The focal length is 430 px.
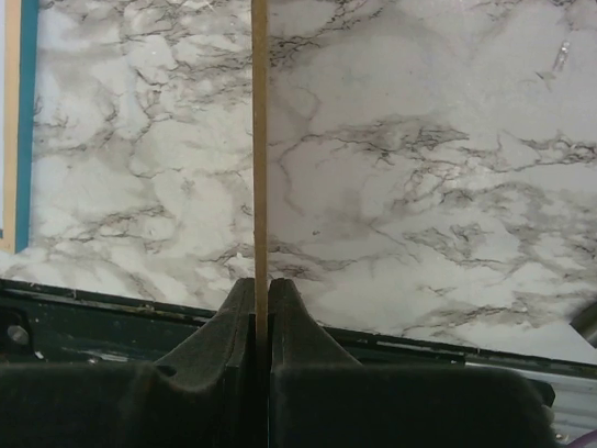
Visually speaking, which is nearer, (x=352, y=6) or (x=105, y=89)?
(x=352, y=6)

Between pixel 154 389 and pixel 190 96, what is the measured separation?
372 millimetres

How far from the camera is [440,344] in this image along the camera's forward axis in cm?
43.9

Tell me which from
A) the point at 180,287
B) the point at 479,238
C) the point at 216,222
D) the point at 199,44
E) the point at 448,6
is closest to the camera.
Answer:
the point at 448,6

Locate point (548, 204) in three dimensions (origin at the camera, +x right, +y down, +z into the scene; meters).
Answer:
(0.209, -0.016, 0.364)

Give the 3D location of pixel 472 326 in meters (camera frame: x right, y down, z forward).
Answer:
(0.170, 0.100, 0.423)

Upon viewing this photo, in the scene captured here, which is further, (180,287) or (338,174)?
(180,287)

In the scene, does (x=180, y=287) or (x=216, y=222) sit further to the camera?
(x=180, y=287)

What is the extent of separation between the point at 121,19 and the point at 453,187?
1.036 ft

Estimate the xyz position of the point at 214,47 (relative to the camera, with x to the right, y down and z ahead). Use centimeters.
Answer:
(-7.0, -14.6, 35.6)

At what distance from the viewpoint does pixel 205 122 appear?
384mm

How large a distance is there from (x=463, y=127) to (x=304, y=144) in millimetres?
131

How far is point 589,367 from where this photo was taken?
1.380ft

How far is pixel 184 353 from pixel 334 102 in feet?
1.009

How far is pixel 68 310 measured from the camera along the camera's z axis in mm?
508

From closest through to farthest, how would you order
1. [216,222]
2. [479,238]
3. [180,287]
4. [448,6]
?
[448,6]
[479,238]
[216,222]
[180,287]

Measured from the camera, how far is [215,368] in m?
0.073

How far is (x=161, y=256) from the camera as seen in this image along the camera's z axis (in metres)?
0.451

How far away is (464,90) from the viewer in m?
0.339

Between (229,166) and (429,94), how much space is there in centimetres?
18.2

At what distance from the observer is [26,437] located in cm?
3.0

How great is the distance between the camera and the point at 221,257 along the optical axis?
438mm

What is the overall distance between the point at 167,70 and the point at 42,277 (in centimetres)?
29.6
